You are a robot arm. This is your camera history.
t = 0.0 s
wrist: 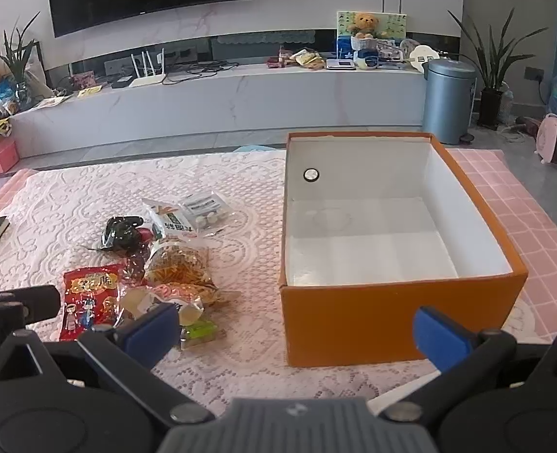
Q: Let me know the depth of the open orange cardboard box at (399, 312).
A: 29.2 cm
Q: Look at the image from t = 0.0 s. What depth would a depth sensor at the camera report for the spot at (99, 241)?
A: 52.9 cm
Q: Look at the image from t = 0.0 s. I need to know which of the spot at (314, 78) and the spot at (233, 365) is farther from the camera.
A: The spot at (314, 78)
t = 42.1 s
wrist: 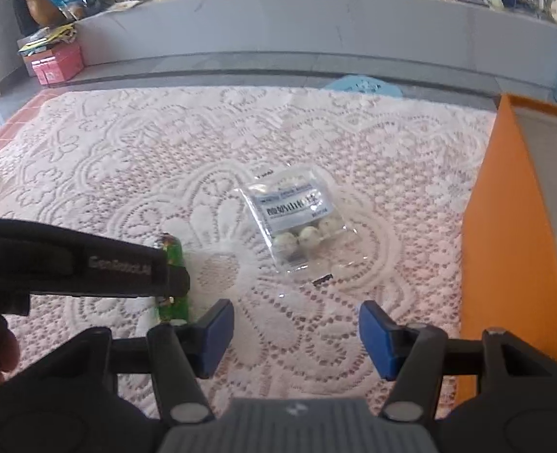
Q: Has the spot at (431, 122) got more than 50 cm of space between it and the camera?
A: No
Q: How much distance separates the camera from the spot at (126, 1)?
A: 162.0 cm
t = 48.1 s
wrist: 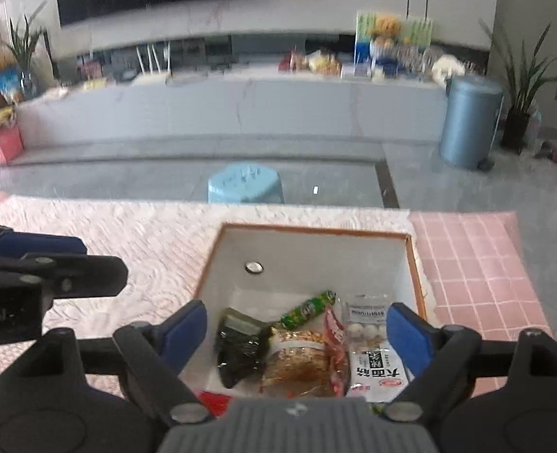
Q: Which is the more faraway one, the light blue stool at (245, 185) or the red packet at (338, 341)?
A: The light blue stool
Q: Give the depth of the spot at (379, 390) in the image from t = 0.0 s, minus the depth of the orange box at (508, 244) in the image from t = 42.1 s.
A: 16.4 cm
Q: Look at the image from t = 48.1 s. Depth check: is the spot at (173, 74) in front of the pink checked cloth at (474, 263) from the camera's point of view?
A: No
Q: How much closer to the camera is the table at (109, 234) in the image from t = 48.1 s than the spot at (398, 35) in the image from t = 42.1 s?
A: 74.3 cm
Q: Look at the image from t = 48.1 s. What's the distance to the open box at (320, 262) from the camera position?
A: 43.3 cm
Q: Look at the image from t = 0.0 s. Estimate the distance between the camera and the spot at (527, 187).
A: 132.4 cm
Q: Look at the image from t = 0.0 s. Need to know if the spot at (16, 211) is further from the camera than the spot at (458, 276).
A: Yes
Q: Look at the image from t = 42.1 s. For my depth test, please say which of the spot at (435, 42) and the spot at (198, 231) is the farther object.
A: The spot at (435, 42)
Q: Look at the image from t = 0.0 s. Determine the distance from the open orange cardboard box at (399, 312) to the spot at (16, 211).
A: 74.4 cm
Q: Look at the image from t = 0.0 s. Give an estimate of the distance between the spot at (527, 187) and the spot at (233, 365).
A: 152.5 cm
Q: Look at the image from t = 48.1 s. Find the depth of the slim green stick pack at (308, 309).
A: 41.7 cm
